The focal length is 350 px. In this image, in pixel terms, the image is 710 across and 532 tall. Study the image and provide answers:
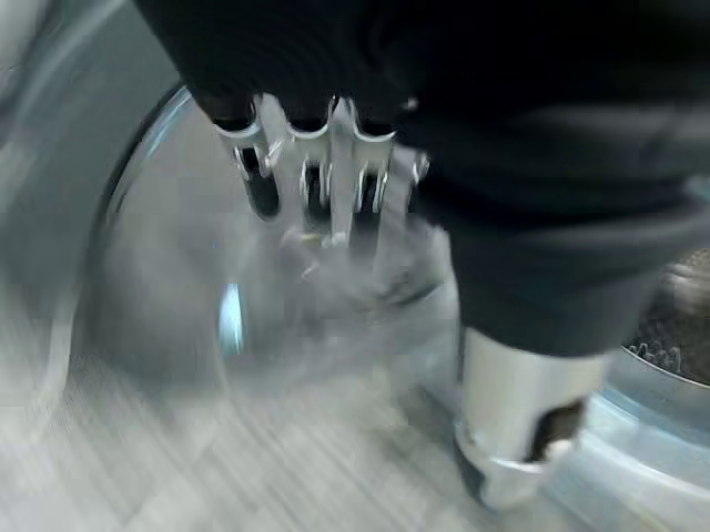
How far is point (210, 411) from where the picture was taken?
55.6 centimetres

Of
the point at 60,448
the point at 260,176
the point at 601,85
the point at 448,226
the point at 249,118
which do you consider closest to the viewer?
the point at 601,85

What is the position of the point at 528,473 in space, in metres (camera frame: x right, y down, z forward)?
(0.039, 0.044, 0.081)

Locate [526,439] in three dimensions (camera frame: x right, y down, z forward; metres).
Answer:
(0.035, 0.033, 0.075)

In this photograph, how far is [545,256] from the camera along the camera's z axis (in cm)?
5.4

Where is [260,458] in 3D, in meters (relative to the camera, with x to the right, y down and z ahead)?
(-0.155, 0.263, 0.529)

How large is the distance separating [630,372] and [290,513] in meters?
0.480

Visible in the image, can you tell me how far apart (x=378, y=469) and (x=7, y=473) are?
518 mm

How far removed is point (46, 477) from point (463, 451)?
63.2 centimetres

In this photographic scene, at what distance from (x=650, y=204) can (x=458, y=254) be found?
0.095ft

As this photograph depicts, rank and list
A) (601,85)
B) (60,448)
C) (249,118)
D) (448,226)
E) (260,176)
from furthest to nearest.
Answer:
(60,448) → (260,176) → (249,118) → (448,226) → (601,85)

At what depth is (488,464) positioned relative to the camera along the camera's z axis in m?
0.083

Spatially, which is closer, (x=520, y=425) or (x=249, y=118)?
(x=520, y=425)

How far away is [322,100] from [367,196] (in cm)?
9.7

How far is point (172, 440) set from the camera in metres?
0.523

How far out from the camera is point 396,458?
0.563m

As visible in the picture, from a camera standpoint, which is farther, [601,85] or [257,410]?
[257,410]

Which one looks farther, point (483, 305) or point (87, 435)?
point (87, 435)

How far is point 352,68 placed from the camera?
63 millimetres

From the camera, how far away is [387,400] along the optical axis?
0.618 meters

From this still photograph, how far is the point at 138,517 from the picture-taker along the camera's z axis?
1.511 ft

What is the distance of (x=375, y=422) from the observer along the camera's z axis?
591 mm

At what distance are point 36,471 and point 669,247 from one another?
2.283 feet
